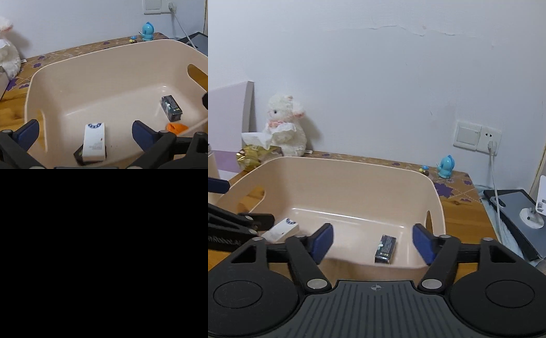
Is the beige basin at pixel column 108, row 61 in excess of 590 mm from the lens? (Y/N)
N

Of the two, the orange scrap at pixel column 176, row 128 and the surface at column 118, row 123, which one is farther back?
the surface at column 118, row 123

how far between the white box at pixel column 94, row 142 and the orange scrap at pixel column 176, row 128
~141 mm

